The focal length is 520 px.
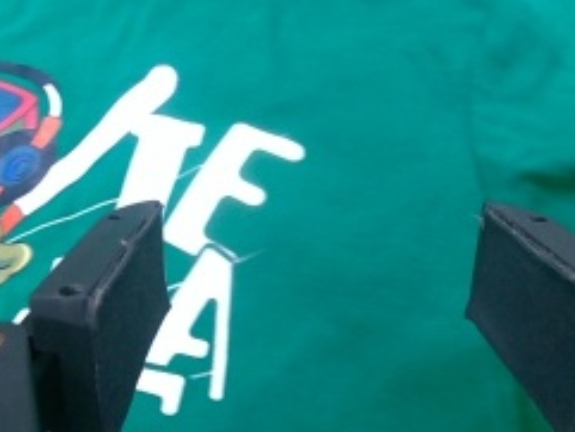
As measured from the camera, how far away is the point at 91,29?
0.651 feet

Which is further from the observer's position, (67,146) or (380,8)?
(380,8)

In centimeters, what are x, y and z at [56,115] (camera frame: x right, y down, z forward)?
(-8.3, -3.6, 18.2)

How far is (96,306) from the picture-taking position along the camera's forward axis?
0.07 metres

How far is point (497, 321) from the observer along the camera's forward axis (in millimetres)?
89

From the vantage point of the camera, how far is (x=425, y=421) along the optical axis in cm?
13.8

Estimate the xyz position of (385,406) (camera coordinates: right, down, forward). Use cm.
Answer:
(2.6, 5.0, 13.9)

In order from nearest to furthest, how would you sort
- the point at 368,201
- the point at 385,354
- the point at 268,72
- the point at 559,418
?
the point at 559,418 < the point at 385,354 < the point at 368,201 < the point at 268,72

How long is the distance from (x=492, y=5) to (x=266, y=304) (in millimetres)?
145

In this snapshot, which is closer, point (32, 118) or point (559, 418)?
point (559, 418)

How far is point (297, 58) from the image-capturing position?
0.19m

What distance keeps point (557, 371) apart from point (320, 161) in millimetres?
109

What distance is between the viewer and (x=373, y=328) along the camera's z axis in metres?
0.15

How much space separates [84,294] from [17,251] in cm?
11.0

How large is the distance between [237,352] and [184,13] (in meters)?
0.13

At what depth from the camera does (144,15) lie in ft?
0.66

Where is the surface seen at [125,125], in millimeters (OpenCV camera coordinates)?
(-57, -32, 179)

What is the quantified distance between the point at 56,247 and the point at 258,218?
2.53 inches

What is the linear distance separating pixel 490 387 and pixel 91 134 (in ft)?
0.48

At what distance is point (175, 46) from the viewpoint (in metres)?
0.19

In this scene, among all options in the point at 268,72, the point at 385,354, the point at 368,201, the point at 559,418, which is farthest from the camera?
the point at 268,72

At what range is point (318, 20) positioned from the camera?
19.8 centimetres

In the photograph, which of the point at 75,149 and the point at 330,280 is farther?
the point at 75,149
